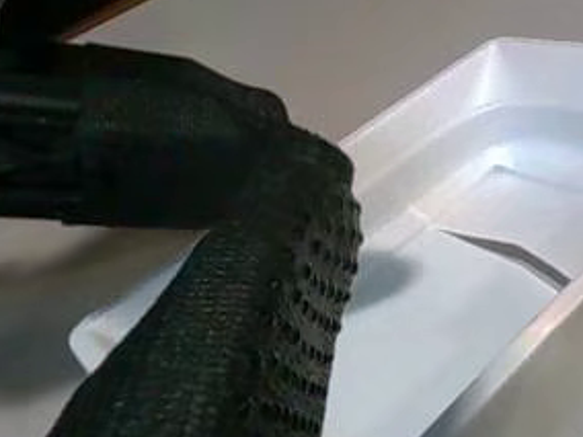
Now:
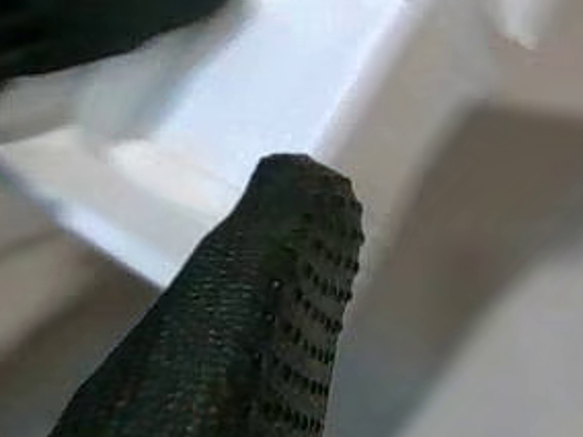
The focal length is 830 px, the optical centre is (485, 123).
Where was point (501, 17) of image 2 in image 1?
moved
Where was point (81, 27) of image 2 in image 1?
moved
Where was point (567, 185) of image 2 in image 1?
out of view
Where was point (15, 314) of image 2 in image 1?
hidden
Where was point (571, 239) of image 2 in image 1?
out of view
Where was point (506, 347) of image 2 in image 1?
out of view
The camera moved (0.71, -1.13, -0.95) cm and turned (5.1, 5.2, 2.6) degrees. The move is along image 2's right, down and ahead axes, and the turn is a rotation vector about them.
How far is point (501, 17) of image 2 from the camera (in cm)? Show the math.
Match in image 1: it moved, so can't triangulate
Estimated depth: about 20.3 cm
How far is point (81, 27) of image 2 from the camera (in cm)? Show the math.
Match in image 1: it moved, so can't triangulate
Estimated depth: about 21.1 cm
